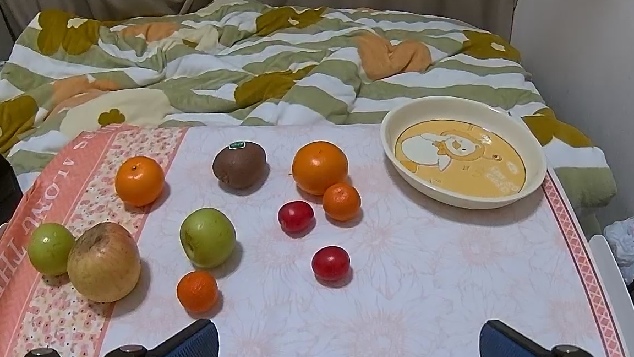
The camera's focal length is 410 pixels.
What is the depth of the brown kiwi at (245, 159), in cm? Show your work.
Actual span ≈ 5.7 cm
Endpoints: (222, 183), (260, 145)
Span in the image = sqrt((260 - 222)^2 + (183 - 145)^2) = 54 px
Depth = focal length * actual span / span in the image = 410 * 5.7 / 54 = 43.3 cm
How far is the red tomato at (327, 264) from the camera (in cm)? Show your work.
Actual span ≈ 3.3 cm
Endpoints: (311, 264), (349, 264)
Span in the image = 349 - 311 = 38 px
Depth = focal length * actual span / span in the image = 410 * 3.3 / 38 = 35.6 cm
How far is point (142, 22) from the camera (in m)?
1.218
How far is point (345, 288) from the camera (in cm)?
36.2
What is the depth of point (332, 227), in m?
0.410
